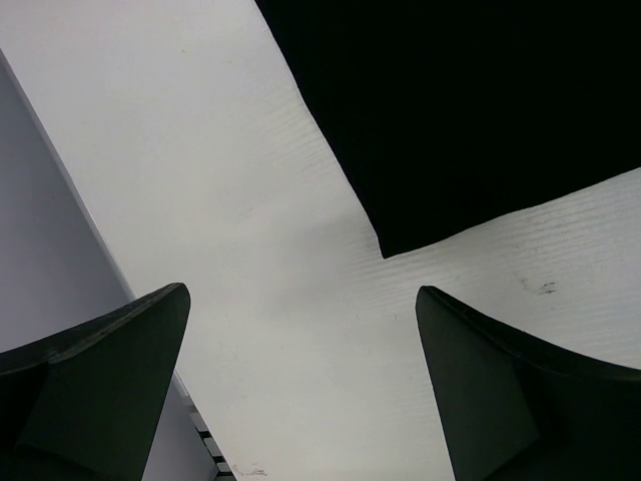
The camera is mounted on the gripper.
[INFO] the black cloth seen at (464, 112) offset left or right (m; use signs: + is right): +0.08
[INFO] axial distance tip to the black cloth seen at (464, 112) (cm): 9
